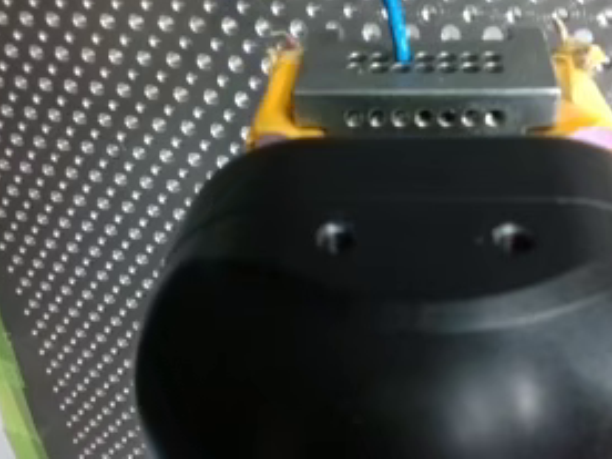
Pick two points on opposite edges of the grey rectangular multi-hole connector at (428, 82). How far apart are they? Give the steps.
Real size ≈ 4.7 cm
Opposite edges: (298, 82), (557, 82)
Apparent size = 557 − 298 = 259 px
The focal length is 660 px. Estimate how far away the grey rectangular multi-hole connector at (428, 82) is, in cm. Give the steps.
Depth = focal length × real size / apparent size = 660 × 4.7 / 259 = 12.0 cm
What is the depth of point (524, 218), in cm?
7.8
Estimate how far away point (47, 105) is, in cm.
42.2
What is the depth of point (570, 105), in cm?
12.3
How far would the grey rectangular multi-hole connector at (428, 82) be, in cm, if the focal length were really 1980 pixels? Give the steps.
Depth = focal length × real size / apparent size = 1980 × 4.7 / 259 = 35.9 cm
